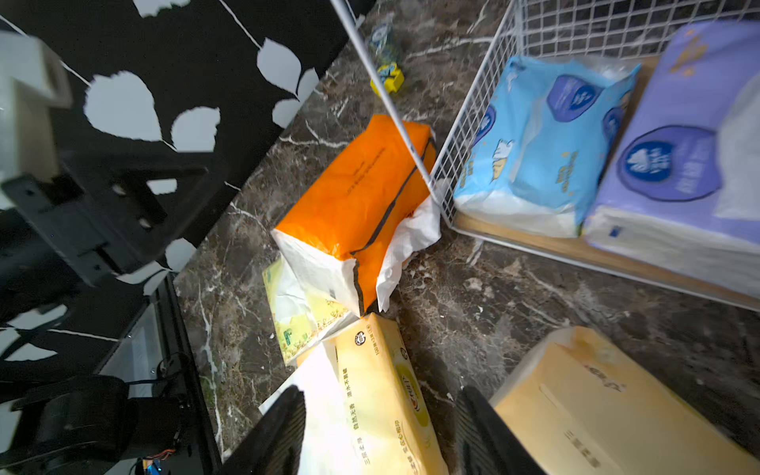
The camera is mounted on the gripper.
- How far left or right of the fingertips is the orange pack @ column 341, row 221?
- Seen from the wrist camera, the orange pack @ column 341, row 221 is offset from the fingertips by 0.03 meters left.
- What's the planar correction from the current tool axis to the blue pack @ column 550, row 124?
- The in-plane displacement from the gripper axis to the blue pack @ column 550, row 124 amounts to 0.14 meters right and 0.07 meters up.
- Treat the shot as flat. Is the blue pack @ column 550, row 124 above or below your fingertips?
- In the shot, the blue pack @ column 550, row 124 is above the fingertips.
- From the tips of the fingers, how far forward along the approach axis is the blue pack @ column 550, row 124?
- Along the gripper's pointing direction, the blue pack @ column 550, row 124 lies ahead of the fingertips by 0.17 meters.
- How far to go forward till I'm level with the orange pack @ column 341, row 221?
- Counting only the direction the gripper points, the orange pack @ column 341, row 221 is ahead of the jaw tips by 0.14 meters.
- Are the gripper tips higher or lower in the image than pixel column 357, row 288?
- The gripper tips are lower in the image.
